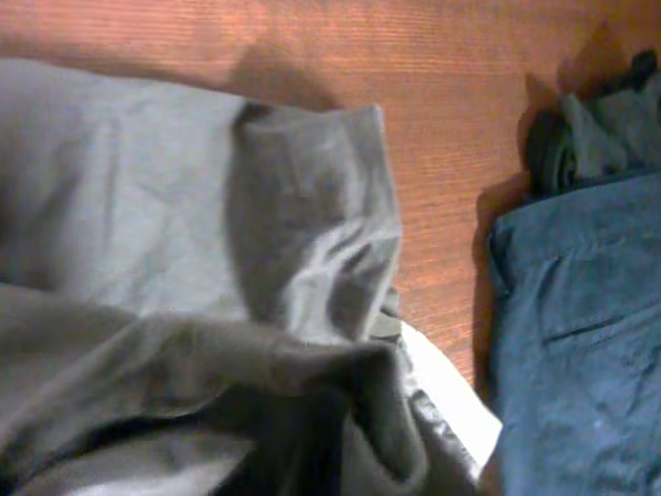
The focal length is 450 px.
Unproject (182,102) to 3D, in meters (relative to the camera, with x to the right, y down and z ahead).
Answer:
(-0.074, -0.073, 0.228)

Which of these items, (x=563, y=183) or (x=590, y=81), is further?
(x=590, y=81)

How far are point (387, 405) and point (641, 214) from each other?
0.343 m

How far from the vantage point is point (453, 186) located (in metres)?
0.307

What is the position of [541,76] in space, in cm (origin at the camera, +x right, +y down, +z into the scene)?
(17.1, -13.9, 35.2)

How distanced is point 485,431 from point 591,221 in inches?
6.66

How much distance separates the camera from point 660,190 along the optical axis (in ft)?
1.116

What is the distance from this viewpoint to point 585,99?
37.3 cm

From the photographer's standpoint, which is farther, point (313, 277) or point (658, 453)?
point (658, 453)

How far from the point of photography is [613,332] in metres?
0.320

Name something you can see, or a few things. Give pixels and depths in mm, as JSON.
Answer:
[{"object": "grey cloth", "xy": [186, 276], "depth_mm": 226}]

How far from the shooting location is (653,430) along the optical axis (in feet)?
1.081

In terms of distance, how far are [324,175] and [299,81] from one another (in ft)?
0.242

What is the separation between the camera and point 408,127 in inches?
11.61

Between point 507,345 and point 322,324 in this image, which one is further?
point 507,345

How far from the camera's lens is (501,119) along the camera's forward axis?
33.1cm

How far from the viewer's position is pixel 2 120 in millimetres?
195

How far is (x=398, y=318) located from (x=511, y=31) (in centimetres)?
24.4
